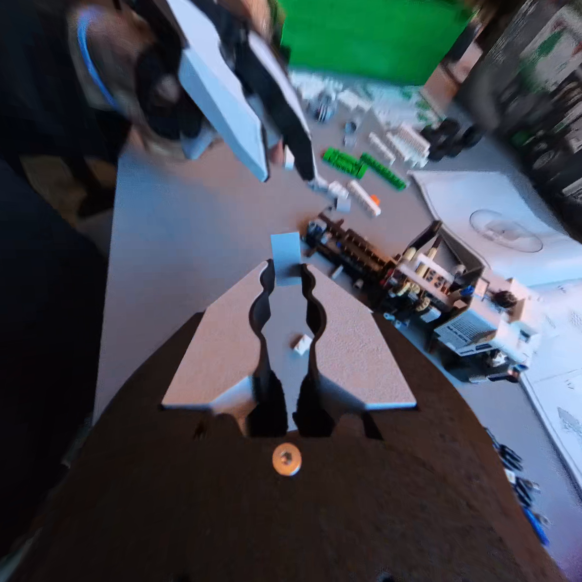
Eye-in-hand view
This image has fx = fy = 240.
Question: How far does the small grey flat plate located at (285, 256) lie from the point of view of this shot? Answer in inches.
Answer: I'd say 5.5 in.

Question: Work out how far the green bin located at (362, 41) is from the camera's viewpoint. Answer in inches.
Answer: 14.8 in, roughly.

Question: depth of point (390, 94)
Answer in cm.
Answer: Looks like 42.3 cm.

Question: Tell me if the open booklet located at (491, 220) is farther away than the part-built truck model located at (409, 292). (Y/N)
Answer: Y.

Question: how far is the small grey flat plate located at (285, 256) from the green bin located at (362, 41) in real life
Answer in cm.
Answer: Roughly 45.2 cm.

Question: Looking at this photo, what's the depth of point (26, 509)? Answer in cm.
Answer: That's 19.6 cm.

